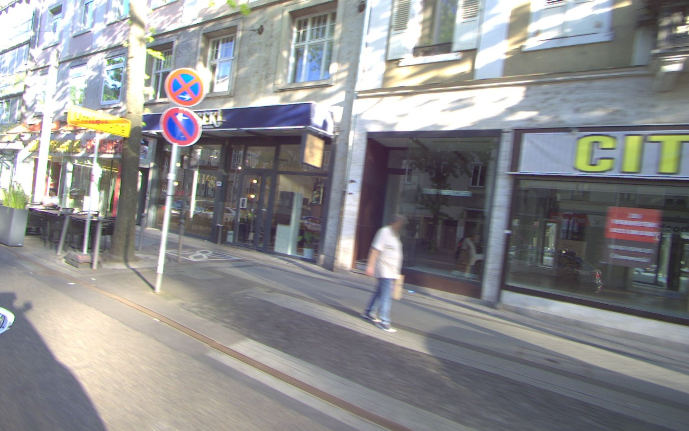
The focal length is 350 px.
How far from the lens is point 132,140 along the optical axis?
298 inches

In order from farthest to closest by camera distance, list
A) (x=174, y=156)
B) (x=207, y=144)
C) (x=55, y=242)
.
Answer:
1. (x=174, y=156)
2. (x=207, y=144)
3. (x=55, y=242)

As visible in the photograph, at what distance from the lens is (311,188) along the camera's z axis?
58.8ft

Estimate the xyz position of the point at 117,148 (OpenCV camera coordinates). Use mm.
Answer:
(-9990, -3238, 15471)

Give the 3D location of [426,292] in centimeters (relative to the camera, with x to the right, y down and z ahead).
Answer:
(180, 144, 788)

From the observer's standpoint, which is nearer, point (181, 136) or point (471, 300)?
point (181, 136)

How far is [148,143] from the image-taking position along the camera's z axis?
15.8 meters

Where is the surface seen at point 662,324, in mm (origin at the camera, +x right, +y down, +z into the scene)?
(5228, 1568, 5839)

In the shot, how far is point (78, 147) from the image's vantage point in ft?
56.8

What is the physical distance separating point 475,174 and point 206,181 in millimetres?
11369

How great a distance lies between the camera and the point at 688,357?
548 cm

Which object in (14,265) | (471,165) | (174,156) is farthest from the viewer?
(174,156)

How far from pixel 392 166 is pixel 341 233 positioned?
107 inches

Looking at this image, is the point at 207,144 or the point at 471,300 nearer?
the point at 471,300

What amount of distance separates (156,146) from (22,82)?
52.1 feet

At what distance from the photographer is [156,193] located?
46.3 ft

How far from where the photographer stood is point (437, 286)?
25.5 feet

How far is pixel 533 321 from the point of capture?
6.56 metres

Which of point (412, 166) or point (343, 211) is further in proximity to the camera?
point (412, 166)

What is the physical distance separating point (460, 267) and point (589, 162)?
4.96m

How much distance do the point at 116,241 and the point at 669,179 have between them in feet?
34.1

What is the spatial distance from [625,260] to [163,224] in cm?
1432

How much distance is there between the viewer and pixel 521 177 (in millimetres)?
6969
